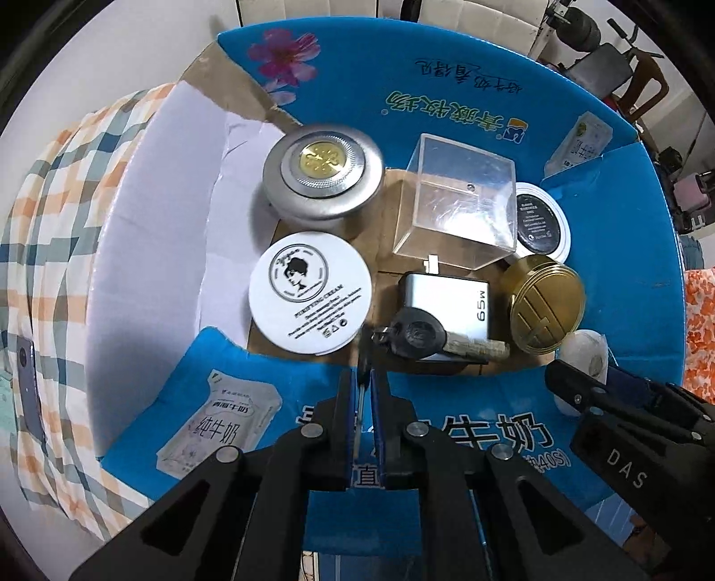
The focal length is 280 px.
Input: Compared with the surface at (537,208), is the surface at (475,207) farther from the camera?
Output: Nope.
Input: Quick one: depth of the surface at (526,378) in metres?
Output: The camera is 0.174 m from the surface at (526,378).
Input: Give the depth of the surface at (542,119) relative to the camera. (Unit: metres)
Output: About 0.135 m.
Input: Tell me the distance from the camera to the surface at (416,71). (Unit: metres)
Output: The camera is 0.127 m from the surface at (416,71).
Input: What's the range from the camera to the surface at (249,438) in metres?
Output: It's 0.113 m away.
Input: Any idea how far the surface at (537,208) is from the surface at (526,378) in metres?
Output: My estimate is 0.131 m.
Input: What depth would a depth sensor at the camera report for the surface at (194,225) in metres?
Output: I'd say 0.140 m.
